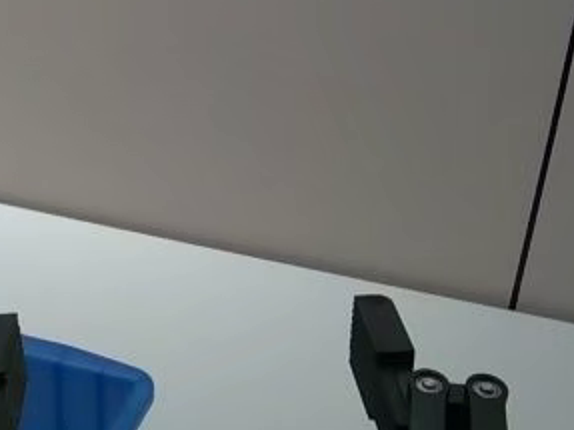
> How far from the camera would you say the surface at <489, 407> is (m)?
0.150
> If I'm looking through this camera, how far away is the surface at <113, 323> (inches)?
21.3
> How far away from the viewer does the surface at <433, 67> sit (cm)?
54.0
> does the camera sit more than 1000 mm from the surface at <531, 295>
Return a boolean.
false
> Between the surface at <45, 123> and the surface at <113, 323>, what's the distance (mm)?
192
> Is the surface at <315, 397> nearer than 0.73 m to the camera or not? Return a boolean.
true
